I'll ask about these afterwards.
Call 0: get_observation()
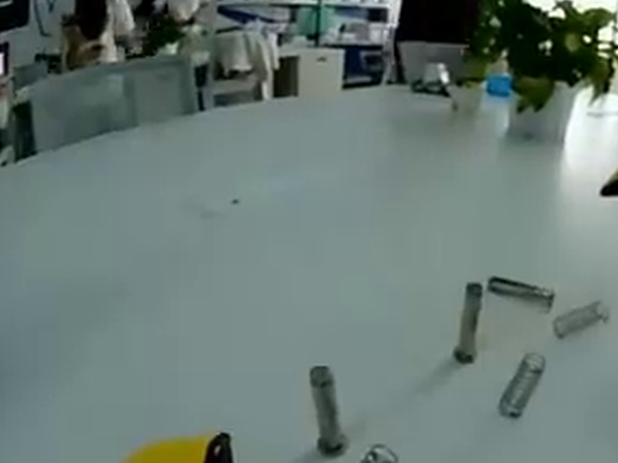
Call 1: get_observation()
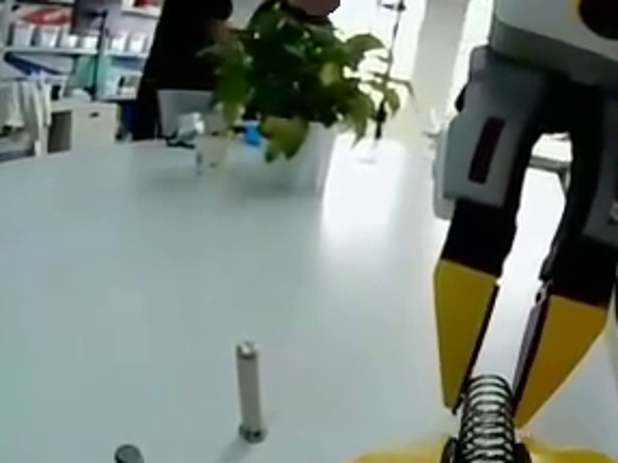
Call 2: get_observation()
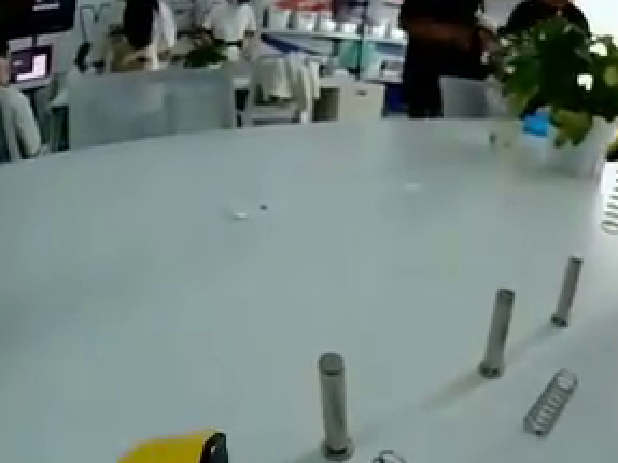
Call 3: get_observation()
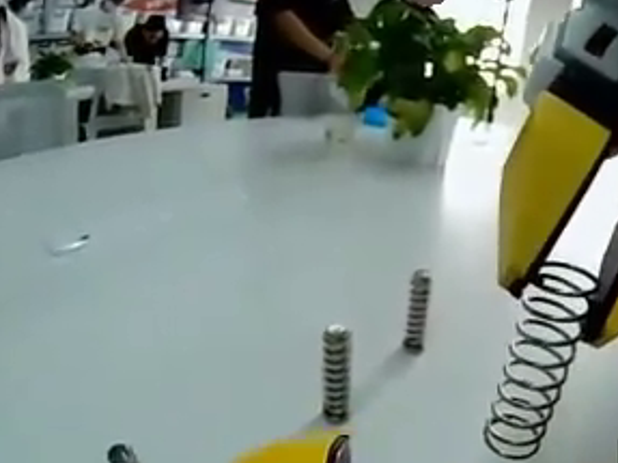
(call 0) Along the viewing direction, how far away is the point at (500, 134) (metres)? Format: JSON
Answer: {"answer_m": 0.841}
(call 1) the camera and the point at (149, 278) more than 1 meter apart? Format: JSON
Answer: {"answer": false}
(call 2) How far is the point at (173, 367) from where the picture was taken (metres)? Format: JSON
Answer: {"answer_m": 0.277}
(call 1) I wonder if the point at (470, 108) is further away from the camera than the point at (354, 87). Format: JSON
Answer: {"answer": false}
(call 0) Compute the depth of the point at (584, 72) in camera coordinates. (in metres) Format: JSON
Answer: {"answer_m": 0.685}
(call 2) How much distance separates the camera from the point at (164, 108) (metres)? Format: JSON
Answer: {"answer_m": 1.117}
